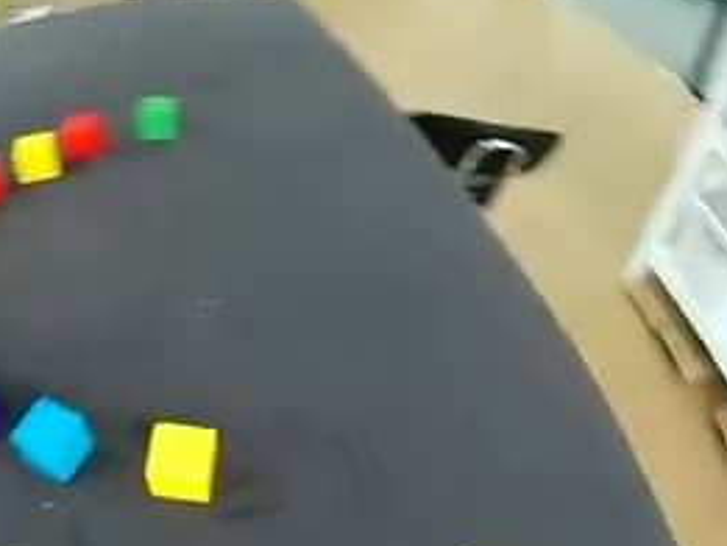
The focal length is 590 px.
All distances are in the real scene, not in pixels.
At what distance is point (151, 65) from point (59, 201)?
255 millimetres

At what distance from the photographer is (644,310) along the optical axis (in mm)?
1550

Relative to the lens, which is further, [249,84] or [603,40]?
[603,40]

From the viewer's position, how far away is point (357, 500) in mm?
301

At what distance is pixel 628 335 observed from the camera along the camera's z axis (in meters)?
1.502

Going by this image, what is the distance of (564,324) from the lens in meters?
1.487

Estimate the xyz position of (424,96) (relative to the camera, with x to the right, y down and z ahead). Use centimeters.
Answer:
(25.3, -69.3, 223.0)

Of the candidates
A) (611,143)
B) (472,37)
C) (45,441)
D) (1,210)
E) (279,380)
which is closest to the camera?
(45,441)

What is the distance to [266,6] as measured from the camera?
777 mm

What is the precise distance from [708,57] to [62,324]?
149.29 inches

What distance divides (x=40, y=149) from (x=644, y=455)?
1.346m

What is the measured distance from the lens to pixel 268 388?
1.121 ft

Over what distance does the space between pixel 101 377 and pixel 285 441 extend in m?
0.120

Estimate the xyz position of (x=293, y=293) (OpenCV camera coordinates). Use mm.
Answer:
(-47, 14, 398)

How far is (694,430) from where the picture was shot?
1317 millimetres

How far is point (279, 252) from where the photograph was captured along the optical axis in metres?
0.425

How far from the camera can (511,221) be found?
1.746m

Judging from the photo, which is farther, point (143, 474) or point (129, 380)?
point (129, 380)

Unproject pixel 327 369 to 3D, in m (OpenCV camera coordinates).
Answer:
(-0.022, 0.059, 0.359)

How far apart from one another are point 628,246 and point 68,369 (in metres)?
1.812

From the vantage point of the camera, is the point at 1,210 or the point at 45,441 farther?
the point at 1,210

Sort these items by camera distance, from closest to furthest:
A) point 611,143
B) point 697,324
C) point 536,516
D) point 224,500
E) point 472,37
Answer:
point 224,500, point 536,516, point 697,324, point 611,143, point 472,37

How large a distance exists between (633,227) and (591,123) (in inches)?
27.17
